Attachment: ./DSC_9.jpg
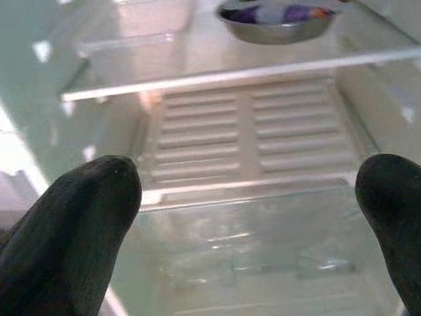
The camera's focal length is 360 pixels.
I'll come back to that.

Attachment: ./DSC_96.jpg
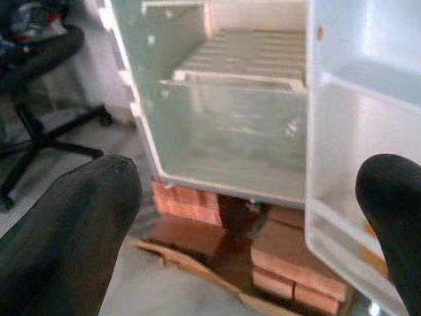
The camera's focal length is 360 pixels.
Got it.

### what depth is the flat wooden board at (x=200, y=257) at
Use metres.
0.965

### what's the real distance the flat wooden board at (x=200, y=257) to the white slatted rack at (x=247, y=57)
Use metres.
0.526

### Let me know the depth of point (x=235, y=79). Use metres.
0.766

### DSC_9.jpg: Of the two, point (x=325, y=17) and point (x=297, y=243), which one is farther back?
point (x=297, y=243)

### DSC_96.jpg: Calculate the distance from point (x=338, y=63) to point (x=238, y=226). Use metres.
0.695

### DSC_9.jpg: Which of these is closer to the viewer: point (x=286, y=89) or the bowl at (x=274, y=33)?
bowl at (x=274, y=33)

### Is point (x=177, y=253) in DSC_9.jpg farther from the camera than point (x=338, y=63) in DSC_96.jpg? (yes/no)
yes

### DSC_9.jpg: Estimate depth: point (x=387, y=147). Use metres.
0.464

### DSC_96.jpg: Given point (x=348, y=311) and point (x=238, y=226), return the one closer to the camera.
point (x=348, y=311)

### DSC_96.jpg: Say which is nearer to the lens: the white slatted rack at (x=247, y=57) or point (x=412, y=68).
point (x=412, y=68)

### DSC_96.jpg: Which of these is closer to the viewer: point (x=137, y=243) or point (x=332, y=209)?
point (x=332, y=209)

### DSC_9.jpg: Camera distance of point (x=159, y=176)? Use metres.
0.499

